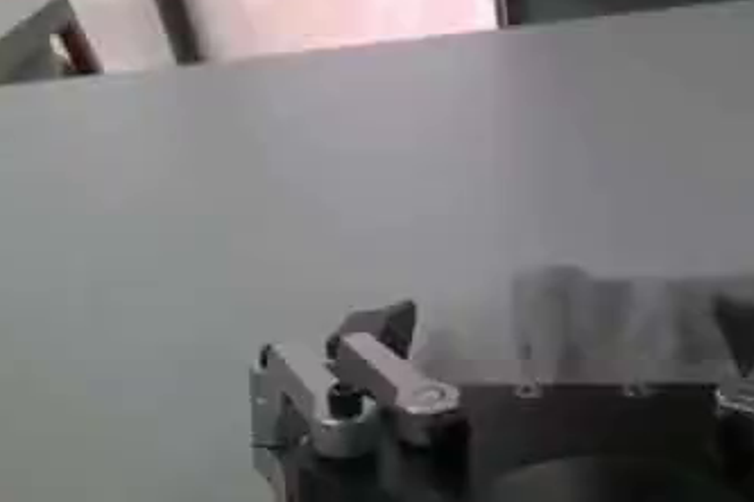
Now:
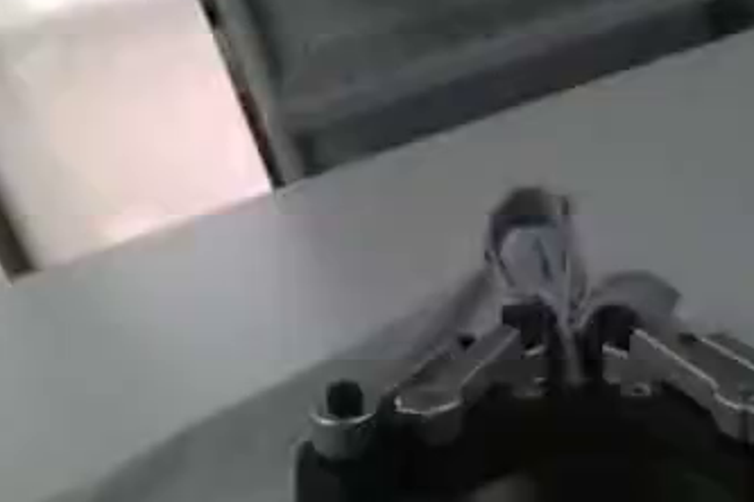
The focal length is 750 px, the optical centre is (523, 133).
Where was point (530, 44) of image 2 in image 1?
out of view
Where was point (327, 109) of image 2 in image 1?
out of view
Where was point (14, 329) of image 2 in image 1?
[301, 140]
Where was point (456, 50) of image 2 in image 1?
out of view
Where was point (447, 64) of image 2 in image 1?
out of view
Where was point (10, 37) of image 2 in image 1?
out of view
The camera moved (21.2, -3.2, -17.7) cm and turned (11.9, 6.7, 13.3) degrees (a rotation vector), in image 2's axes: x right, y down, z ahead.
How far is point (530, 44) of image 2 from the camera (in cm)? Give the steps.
In image 1: out of view, so can't triangulate
Estimated depth: about 118.8 cm
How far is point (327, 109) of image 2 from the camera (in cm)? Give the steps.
In image 1: out of view, so can't triangulate
Estimated depth: about 113.0 cm
